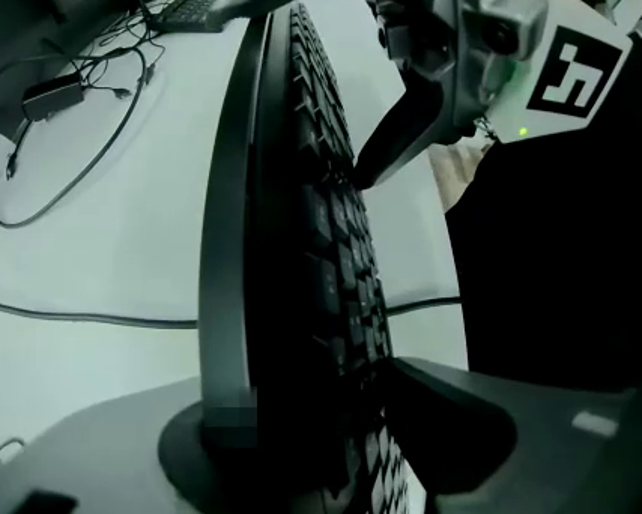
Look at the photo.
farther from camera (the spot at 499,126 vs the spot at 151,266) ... the spot at 151,266
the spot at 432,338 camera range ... 17 cm
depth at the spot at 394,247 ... 19 cm
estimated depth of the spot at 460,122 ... 13 cm
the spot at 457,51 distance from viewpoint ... 8 cm
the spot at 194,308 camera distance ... 15 cm
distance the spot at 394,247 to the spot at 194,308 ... 17 cm
